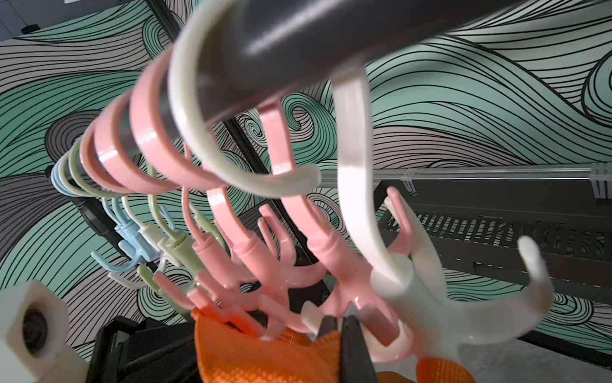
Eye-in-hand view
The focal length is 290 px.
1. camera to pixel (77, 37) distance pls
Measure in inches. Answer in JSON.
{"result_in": 26.9}
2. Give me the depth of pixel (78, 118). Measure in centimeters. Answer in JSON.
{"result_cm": 69.3}
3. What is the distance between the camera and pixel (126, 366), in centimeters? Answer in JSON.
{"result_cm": 18.5}
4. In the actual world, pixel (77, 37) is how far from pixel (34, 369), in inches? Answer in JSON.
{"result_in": 30.7}
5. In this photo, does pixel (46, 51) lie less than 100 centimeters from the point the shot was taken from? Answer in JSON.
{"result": true}
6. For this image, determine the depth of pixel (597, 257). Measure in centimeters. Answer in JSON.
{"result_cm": 27.5}
